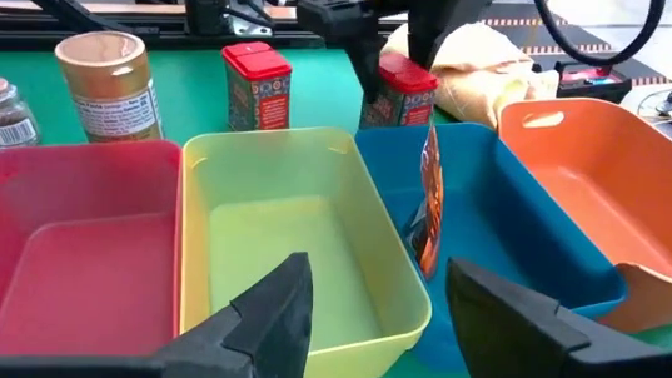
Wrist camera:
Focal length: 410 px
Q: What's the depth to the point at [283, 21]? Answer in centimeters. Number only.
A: 63.3
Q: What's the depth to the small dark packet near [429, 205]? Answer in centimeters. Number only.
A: 23.1
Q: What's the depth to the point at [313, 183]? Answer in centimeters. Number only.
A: 35.5
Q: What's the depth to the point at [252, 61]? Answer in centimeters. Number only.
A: 37.2
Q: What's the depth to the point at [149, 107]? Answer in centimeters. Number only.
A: 32.6
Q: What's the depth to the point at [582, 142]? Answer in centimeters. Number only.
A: 40.5
